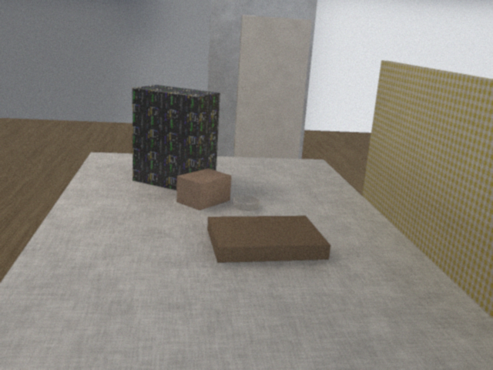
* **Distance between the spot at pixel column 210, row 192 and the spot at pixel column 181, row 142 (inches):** 5.5
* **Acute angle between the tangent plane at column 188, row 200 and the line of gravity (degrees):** 0
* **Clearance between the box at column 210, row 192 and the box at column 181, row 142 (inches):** 0.3
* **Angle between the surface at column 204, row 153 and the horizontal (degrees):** 90
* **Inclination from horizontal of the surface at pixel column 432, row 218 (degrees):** 90
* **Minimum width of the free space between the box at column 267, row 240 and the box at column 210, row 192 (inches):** 4.0
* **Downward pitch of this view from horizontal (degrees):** 17
